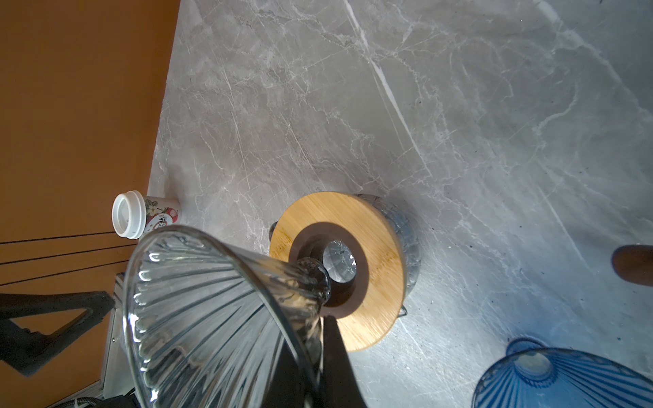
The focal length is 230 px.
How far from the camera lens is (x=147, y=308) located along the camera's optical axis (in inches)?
4.42

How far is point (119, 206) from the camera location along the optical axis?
0.364 m

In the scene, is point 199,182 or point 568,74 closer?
point 568,74

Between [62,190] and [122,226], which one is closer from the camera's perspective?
[122,226]

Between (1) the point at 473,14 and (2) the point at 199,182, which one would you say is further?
(2) the point at 199,182

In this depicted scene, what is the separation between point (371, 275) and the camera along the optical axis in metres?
0.139

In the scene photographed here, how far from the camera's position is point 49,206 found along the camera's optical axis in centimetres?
40.6

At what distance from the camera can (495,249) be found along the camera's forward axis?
0.647 ft

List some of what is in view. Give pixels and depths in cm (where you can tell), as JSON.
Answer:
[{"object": "small milk cup", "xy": [141, 215], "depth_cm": 35.0}, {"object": "wooden ring", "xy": [381, 247]}, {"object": "clear ribbed glass dripper", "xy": [212, 310]}]

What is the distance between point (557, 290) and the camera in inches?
7.02

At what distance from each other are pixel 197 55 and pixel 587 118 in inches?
19.70

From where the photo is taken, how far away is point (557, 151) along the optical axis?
179 mm

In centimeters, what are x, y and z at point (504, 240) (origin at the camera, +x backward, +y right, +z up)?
(-19.4, 15.8, -3.4)

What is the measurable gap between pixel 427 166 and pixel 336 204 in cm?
12.4

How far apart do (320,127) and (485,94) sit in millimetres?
165

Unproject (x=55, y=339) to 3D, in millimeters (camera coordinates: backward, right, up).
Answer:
(-164, -189, -96)

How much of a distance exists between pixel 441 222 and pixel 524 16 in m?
0.173

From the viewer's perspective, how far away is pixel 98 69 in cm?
39.8
